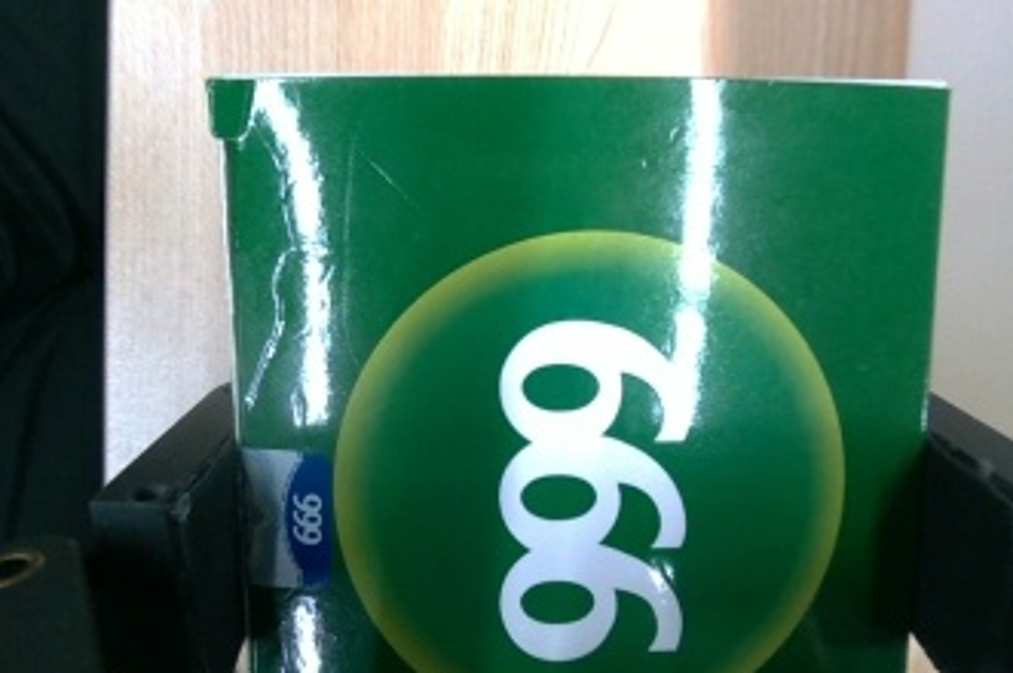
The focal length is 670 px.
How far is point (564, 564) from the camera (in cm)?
7.7
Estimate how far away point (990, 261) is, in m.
0.18
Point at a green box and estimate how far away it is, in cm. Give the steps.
Pixel: (586, 276)
Opposite edges: (237, 405), (922, 405)
Size in the image = 922 - 237 = 685 px
Physical size ≈ 7.9 cm
Depth = focal length × physical size / size in the image = 670 × 7.9 / 685 = 7.7 cm
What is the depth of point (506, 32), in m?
0.17
